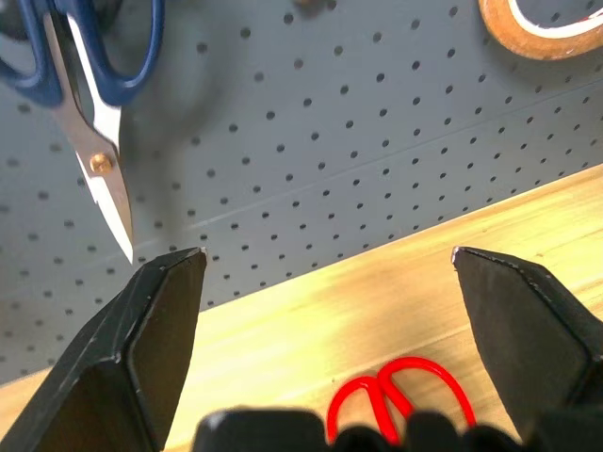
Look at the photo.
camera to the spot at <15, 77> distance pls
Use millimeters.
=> 157
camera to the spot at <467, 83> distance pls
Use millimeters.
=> 252
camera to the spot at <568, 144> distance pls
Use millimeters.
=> 320
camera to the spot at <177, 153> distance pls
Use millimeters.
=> 231
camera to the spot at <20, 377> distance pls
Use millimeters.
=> 334
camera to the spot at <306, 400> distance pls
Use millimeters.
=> 261
